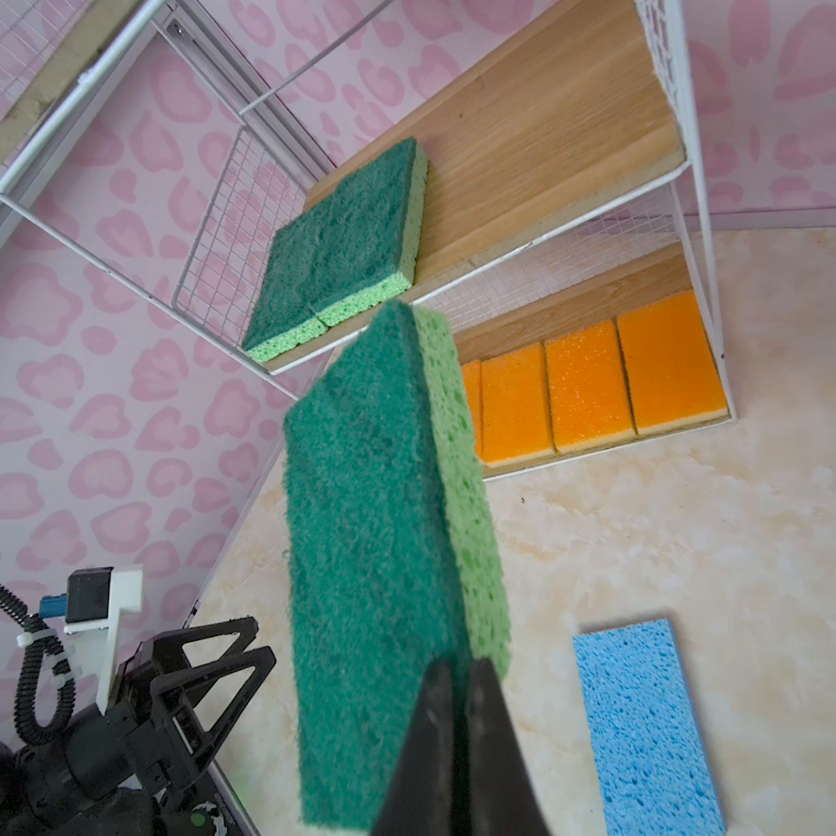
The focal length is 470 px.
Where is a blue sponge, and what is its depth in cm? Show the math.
Pixel: (657, 788)
Edge pixels: (592, 746), (696, 725)
Size in the image = sqrt((696 - 592)**2 + (746 - 725)**2) = 106 px
Real size ~ 7.3 cm
Distance from the camera = focal length * real size / size in the image = 470 * 7.3 / 106 = 32.4 cm
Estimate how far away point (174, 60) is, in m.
0.598
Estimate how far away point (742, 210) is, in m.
0.482
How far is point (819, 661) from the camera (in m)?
0.305
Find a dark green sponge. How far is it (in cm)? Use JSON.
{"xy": [392, 611], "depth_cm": 10.2}
